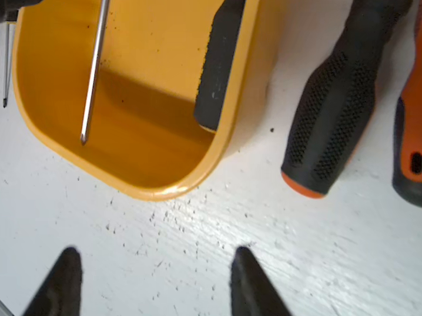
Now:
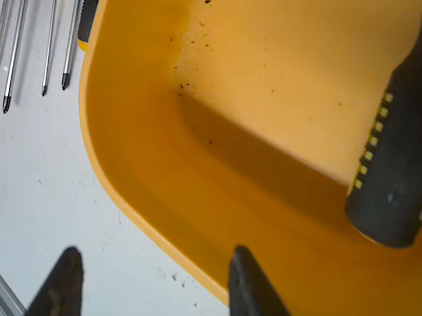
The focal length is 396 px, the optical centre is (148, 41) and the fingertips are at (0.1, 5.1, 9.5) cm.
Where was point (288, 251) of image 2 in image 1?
[171, 161]
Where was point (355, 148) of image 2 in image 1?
[199, 72]
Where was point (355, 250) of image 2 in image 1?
[202, 148]
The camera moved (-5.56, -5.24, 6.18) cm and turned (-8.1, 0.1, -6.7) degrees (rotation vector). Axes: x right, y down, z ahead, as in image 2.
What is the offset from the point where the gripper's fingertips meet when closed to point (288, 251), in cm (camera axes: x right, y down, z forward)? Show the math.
Same point in image 1: (171, 161)
Lens distortion: small
With the camera's turn undone = (171, 161) rotated by (8.1, -0.1, 6.7) degrees = (159, 104)
Shift in y = 104 − 251 = -147 px
Pixels from centre = 104 − 41 = 63 px
Depth = (focal length × move down − pixels from centre × move ahead) ÷ shift = (396 × (-5.24) − 63 × 6.18) ÷ (-147) = (-2075.04 − 389.34) ÷ (-147) = -2464.38 ÷ (-147) = 16.8 cm
Right of the camera ≈ 6.0 cm
Down from the camera ≈ 8.3 cm
Offset = (right, down, depth) − fingertips = (6.0, 8.3, 16.8) − (0.1, 5.1, 9.5) = (5.9, 3.2, 7.3) cm
Between the fingers? no
